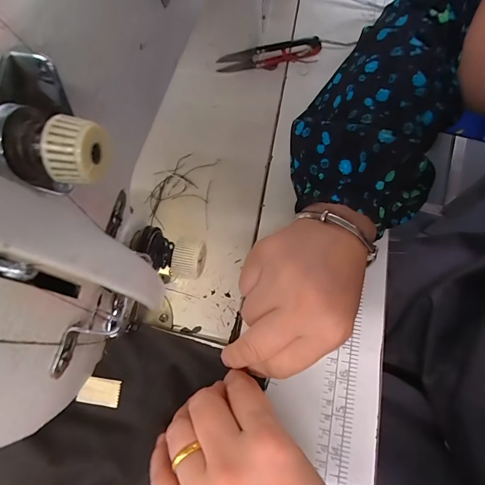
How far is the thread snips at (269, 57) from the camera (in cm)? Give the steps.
Edges: (216, 69), (321, 49)
Actual size ≈ 10.7 cm
Apparent size = √((321 − 216)² + (69 − 49)²) = 107 px
Focal length ≈ 330 px
Depth = focal length × actual size ÷ apparent size = 330 × 10.7 ÷ 107 = 33.0 cm
